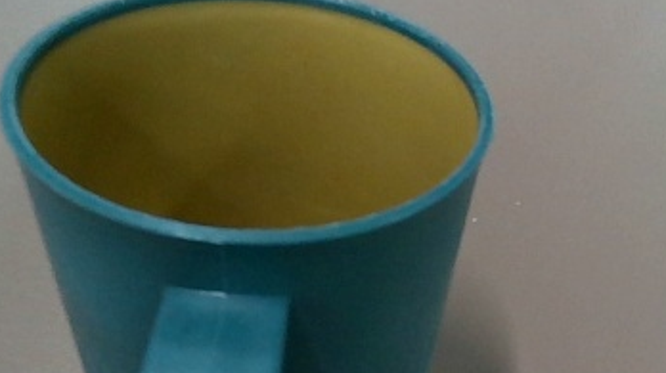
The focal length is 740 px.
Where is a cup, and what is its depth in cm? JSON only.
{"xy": [249, 161], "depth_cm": 17.3}
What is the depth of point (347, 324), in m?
0.117
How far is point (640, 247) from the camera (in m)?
0.265
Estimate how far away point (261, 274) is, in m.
0.104
